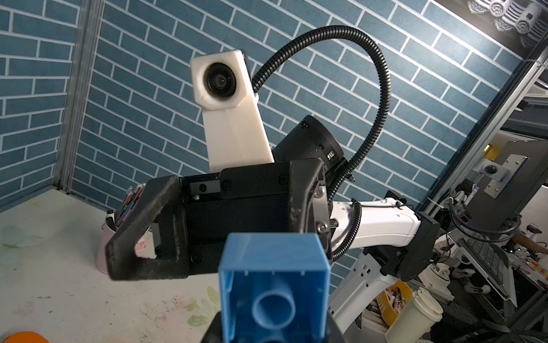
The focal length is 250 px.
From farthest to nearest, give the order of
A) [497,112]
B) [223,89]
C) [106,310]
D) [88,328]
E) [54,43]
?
[497,112] > [54,43] > [106,310] > [88,328] > [223,89]

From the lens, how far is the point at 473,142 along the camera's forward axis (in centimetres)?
71.0

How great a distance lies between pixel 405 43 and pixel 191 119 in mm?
605

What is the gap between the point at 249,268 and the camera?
0.236 feet

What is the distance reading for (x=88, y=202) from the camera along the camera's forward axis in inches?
31.81

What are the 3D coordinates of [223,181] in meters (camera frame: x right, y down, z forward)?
(-0.034, 0.006, 0.165)

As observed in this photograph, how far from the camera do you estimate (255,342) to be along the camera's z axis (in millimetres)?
77

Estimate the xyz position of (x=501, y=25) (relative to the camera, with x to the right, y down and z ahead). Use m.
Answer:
(0.563, -0.339, 0.629)

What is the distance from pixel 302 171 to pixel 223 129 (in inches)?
2.28

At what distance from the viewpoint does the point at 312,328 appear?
0.251 feet

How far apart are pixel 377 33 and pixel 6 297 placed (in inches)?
37.44

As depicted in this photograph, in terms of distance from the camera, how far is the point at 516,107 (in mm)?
679

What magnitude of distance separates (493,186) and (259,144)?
2.473 feet

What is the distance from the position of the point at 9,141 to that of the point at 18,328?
39.7cm

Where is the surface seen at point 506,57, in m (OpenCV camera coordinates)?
(0.601, -0.276, 0.657)

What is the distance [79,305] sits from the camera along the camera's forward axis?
501 mm

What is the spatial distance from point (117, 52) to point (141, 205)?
715 mm

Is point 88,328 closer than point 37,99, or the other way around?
point 88,328

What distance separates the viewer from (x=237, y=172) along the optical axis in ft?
0.542

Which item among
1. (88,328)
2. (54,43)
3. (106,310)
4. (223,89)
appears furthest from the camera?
(54,43)

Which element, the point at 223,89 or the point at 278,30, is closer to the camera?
the point at 223,89

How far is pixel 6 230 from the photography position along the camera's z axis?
561mm

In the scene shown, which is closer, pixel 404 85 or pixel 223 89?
pixel 223 89
